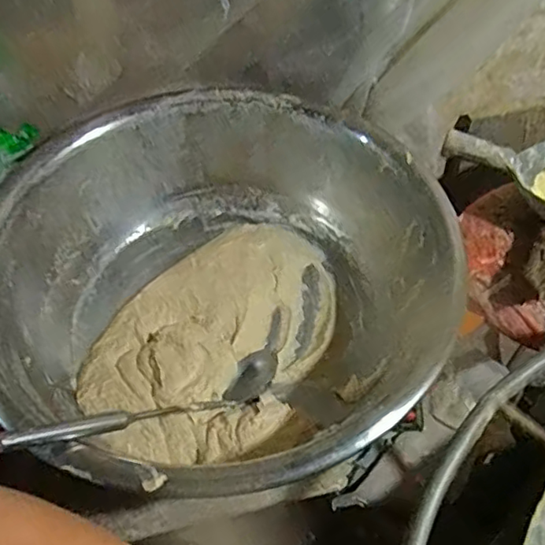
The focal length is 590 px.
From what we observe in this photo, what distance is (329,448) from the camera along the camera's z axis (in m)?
0.57

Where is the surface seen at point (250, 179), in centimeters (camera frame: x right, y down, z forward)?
(-3.5, -14.8, 97.8)

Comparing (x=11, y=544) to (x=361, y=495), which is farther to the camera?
(x=361, y=495)

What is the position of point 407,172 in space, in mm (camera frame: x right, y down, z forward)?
(183, -134, 810)

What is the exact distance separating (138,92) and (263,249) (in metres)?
0.30

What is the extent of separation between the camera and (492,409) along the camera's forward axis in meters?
0.58

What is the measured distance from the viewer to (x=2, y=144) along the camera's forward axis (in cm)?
90.5

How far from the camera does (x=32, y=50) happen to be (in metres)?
0.86

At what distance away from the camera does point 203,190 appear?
3.243ft

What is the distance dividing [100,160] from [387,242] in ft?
1.45

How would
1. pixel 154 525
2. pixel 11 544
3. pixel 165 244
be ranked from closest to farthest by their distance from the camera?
pixel 11 544, pixel 154 525, pixel 165 244

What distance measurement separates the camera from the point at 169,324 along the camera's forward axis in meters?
0.84

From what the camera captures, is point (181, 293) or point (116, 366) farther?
point (181, 293)

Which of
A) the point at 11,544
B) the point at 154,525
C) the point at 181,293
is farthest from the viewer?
the point at 181,293

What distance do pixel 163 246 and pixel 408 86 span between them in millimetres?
452

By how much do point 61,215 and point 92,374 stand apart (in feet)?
0.79

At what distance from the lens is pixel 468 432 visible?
565mm

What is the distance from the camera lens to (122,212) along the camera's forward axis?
3.131ft

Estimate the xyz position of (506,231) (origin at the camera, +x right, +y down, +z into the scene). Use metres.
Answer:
(0.345, -0.059, 0.871)

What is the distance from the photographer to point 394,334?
79.7 centimetres

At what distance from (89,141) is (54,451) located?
1.552 feet

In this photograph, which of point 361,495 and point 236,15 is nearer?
point 361,495

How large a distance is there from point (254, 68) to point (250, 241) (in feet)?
0.84
